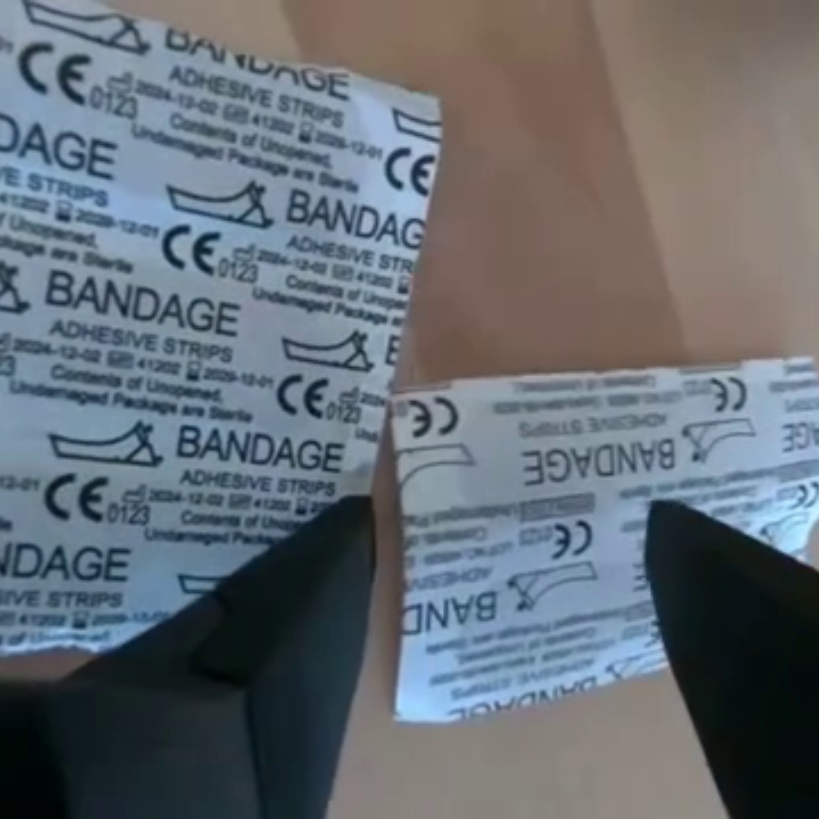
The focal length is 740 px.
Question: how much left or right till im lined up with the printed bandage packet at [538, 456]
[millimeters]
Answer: right by 3mm

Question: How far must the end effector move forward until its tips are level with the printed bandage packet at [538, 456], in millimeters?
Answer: roughly 7mm

